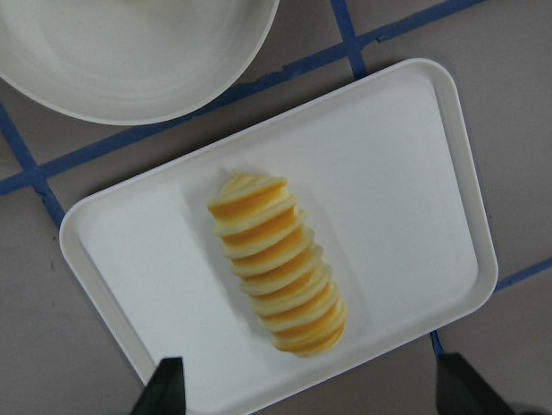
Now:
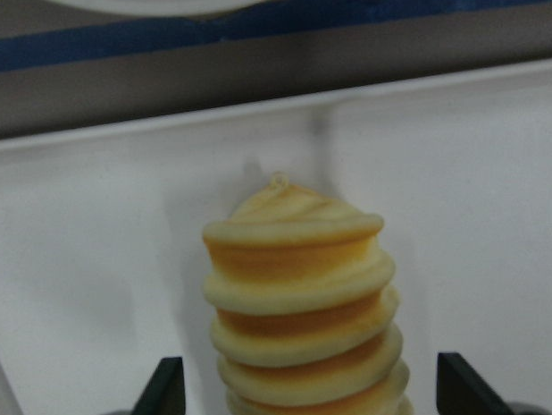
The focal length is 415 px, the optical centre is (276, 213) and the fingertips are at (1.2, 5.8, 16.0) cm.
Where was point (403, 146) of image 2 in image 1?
[290, 142]
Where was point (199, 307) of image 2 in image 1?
[214, 244]
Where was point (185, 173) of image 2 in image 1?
[191, 182]
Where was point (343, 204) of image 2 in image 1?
[265, 176]
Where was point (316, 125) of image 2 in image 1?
[246, 144]
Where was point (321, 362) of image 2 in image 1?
[273, 246]
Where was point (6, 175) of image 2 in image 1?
[108, 205]
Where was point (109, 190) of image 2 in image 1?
[157, 200]
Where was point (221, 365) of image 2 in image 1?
[232, 267]
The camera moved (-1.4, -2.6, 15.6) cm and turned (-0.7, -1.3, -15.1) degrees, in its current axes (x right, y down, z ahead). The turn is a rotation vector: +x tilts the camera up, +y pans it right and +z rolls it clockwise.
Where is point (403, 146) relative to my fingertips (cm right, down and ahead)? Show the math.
In image 1: (290, 142)
Lens distortion: small
Corrected for the turn = (290, 142) rotated by (0.7, 1.3, 15.1) degrees = (318, 144)
Parallax in x = 318 − 403 = -85 px
Pixels from centre = 318 − 276 = 42 px
Depth = (focal length × move right − pixels from centre × move ahead) ÷ parallax = (415 × (-1.4) − 42 × 15.6) ÷ (-85) = (-581 − 655.2) ÷ (-85) = -1236.2 ÷ (-85) = 14.5 cm
Right of the camera = (x − centre x) × depth ÷ focal length = (403 − 276) × 14.5 ÷ 415 = 4.4 cm
Down from the camera = (y − centre y) × depth ÷ focal length = (146 − 213) × 14.5 ÷ 415 = -2.3 cm
Offset = (right, down, depth) − fingertips = (4.4, -2.3, 14.5) − (1.2, 5.8, 16.0) = (3.2, -8.1, -1.5) cm
Between the fingers? no
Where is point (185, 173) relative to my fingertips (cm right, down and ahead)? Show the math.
In image 1: (191, 182)
Lens distortion: small
Corrected for the turn = (191, 182) rotated by (0.7, 1.3, 15.1) degrees = (212, 157)
Parallax in x = 212 − 185 = 27 px
Pixels from centre = 212 − 276 = -64 px
Depth = (focal length × move right − pixels from centre × move ahead) ÷ parallax = (415 × (-1.4) − (-64) × 15.6) ÷ 27 = (-581 − (-998.4)) ÷ 27 = 417.4 ÷ 27 = 15.5 cm
Right of the camera = (x − centre x) × depth ÷ focal length = (185 − 276) × 15.5 ÷ 415 = -3.4 cm
Down from the camera = (y − centre y) × depth ÷ focal length = (173 − 213) × 15.5 ÷ 415 = -1.5 cm
Offset = (right, down, depth) − fingertips = (-3.4, -1.5, 15.5) − (1.2, 5.8, 16.0) = (-4.6, -7.3, -0.5) cm
Between the fingers? no
